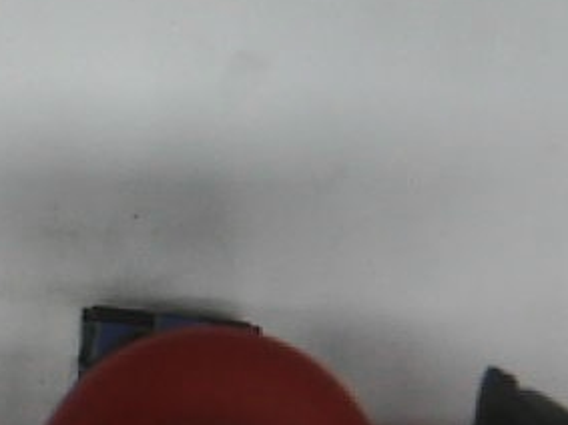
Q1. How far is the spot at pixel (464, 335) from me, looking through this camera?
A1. approximately 191 mm

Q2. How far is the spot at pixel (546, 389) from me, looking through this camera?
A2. approximately 193 mm

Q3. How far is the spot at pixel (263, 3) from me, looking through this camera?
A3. approximately 186 mm

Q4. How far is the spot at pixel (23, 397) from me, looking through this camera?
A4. approximately 170 mm

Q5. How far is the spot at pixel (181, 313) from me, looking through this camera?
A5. approximately 179 mm

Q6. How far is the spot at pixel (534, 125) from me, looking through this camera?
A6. approximately 198 mm

